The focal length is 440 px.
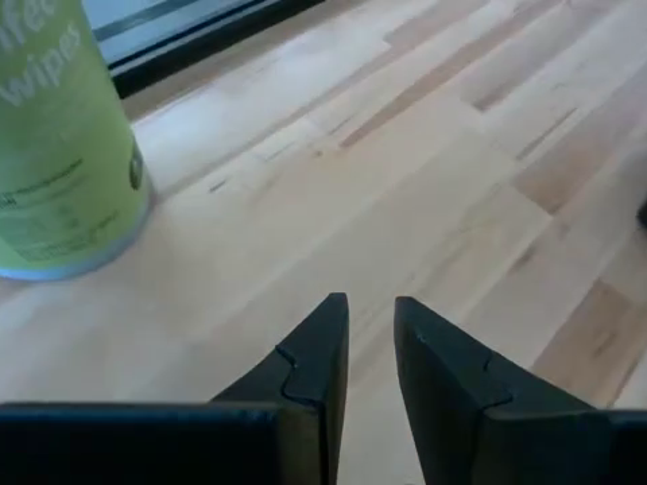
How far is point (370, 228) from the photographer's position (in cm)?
27.8

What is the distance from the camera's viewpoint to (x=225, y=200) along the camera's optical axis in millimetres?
281

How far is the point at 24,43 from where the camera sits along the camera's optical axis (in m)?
0.144

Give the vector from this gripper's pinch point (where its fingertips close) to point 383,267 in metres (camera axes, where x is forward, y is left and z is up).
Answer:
(0.156, -0.024, 0.005)

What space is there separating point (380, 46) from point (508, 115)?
0.123 m

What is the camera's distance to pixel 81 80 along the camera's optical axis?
0.573ft

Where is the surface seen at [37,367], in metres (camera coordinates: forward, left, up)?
(0.219, 0.144, -0.063)

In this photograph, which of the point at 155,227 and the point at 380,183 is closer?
the point at 155,227

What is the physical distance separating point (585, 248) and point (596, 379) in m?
0.088

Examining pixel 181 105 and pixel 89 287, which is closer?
pixel 89 287

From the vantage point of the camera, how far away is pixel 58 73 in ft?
0.529

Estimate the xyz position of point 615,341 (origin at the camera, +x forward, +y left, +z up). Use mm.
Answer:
(251, -172, -58)

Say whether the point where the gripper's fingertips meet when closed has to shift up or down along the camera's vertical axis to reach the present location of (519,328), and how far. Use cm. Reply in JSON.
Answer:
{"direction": "down", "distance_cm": 3.0}

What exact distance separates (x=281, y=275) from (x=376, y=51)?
226mm

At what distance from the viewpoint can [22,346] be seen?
22.3 centimetres

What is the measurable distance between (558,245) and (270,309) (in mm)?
192

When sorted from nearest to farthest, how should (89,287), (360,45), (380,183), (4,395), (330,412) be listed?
(330,412)
(4,395)
(89,287)
(380,183)
(360,45)

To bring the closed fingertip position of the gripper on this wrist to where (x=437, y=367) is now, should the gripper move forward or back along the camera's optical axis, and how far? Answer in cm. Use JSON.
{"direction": "back", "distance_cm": 3.6}

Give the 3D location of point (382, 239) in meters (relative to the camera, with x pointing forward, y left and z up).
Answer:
(0.275, -0.037, 0.002)

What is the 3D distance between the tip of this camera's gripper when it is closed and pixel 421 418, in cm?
3.0

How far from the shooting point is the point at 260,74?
344 mm

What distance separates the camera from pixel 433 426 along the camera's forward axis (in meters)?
0.076

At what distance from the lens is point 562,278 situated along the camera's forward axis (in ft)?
0.889

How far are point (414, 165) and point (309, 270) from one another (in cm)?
11.3

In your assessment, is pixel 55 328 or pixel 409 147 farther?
pixel 409 147

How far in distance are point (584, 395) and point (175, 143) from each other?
295mm

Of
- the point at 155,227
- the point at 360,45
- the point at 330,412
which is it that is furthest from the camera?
the point at 360,45
